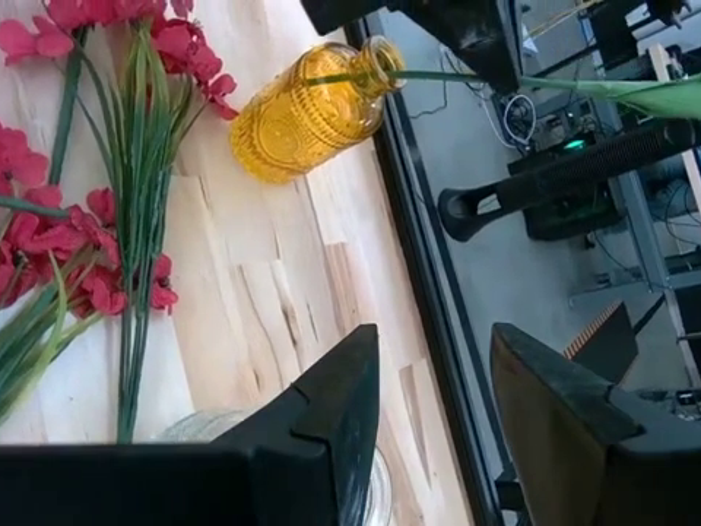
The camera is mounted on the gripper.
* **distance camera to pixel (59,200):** 25 cm
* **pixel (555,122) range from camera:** 292 cm
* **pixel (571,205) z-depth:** 265 cm
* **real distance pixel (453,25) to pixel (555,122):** 307 cm
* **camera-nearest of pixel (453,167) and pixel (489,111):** pixel (453,167)
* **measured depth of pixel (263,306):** 33 cm
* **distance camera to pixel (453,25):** 23 cm
